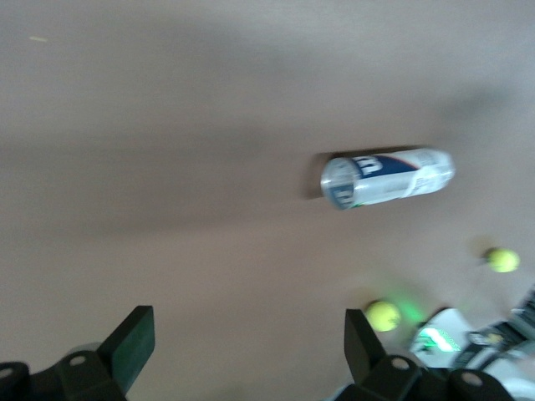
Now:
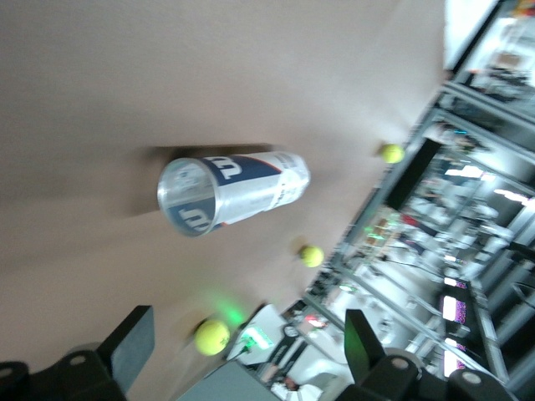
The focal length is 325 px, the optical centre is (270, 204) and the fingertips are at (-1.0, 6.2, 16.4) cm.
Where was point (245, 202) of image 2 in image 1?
[381, 190]
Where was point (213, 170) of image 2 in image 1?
[357, 167]
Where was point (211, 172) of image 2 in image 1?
[356, 168]
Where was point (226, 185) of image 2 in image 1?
[365, 178]
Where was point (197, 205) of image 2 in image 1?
[348, 188]
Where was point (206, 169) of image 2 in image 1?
[354, 166]
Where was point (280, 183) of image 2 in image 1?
[416, 177]
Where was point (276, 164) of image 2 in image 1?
[414, 162]
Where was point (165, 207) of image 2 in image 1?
[327, 192]
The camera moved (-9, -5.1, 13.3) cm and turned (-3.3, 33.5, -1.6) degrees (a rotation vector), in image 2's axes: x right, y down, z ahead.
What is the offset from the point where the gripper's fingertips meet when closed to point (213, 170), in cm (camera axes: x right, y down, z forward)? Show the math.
Match in image 1: (357, 167)
Lens distortion: small
With the camera's turn undone = (357, 167) rotated by (3.3, -33.5, 1.6) degrees = (162, 146)
Disparity in x = 162 - 213 = -51 px
Pixels from centre = 162 - 270 = -108 px
Depth = (focal length × move right - pixels from centre × move ahead) / disparity = (325 × (-9) - (-108) × 13.3) / (-51) = (-2925 - (-1436.4)) / (-51) = -1488.6 / (-51) = 29.2 cm
Right of the camera = (x - centre x) × depth / focal length = (213 - 270) × 29.2 / 325 = -5.1 cm
Down from the camera = (y - centre y) × depth / focal length = (170 - 204) × 29.2 / 325 = -3.1 cm
From the fingertips = (right, down, depth) - fingertips = (-5.1, -3.1, 29.2) - (-1.0, 6.2, 16.4) = (-4.1, -9.3, 12.8) cm
Would closing now pinch that exact spot? no
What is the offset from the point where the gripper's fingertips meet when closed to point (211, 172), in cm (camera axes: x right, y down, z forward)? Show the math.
Match in image 1: (356, 168)
Lens distortion: small
With the camera's turn undone = (356, 168) rotated by (3.3, -33.5, 1.6) degrees = (161, 147)
Disparity in x = 161 - 211 = -50 px
Pixels from centre = 161 - 270 = -109 px
Depth = (focal length × move right - pixels from centre × move ahead) / disparity = (325 × (-9) - (-109) × 13.3) / (-50) = (-2925 - (-1449.7)) / (-50) = -1475.3 / (-50) = 29.5 cm
Right of the camera = (x - centre x) × depth / focal length = (211 - 270) × 29.5 / 325 = -5.4 cm
Down from the camera = (y - centre y) × depth / focal length = (172 - 204) × 29.5 / 325 = -2.9 cm
From the fingertips = (right, down, depth) - fingertips = (-5.4, -2.9, 29.5) - (-1.0, 6.2, 16.4) = (-4.4, -9.1, 13.1) cm
Would closing now pinch that exact spot? no
